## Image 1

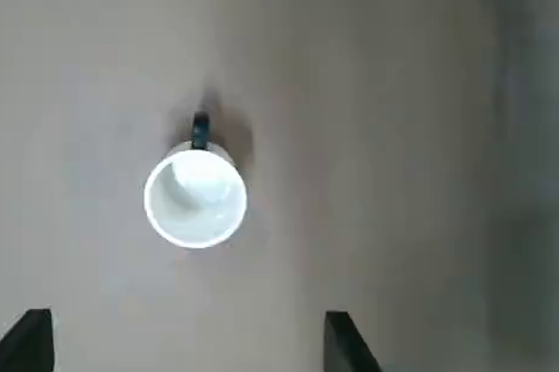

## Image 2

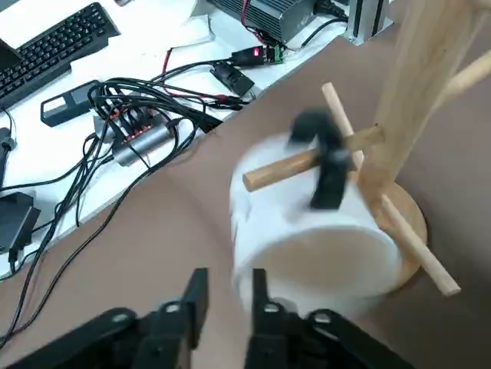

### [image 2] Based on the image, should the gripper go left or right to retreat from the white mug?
left

